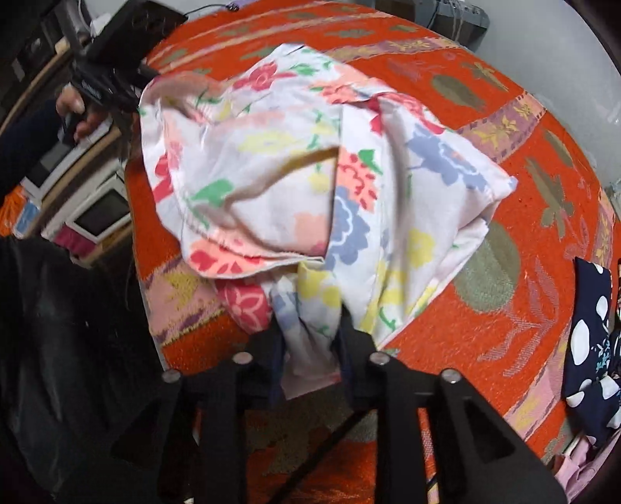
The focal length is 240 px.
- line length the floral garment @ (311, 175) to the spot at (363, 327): 8.1 centimetres
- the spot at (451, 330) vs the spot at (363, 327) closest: the spot at (363, 327)
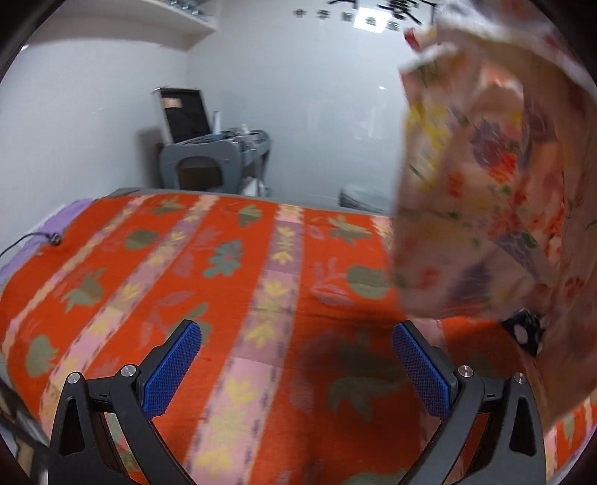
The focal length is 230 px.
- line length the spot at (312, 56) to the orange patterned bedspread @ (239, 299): 123.3 centimetres
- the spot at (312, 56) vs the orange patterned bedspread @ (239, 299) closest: the orange patterned bedspread @ (239, 299)
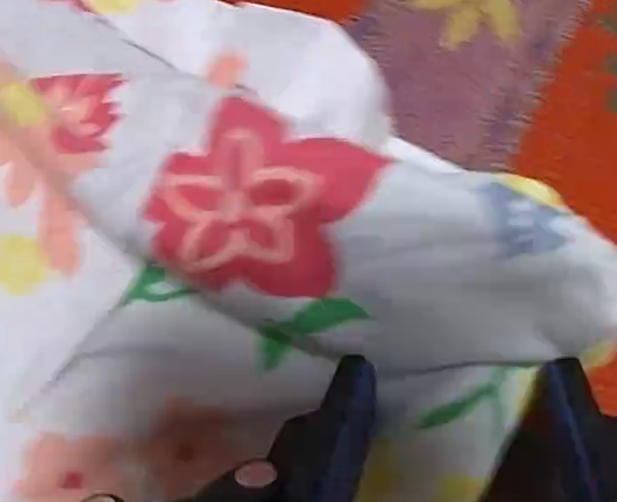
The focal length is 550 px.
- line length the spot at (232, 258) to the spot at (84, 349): 4.5 centimetres
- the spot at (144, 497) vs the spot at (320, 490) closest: the spot at (320, 490)
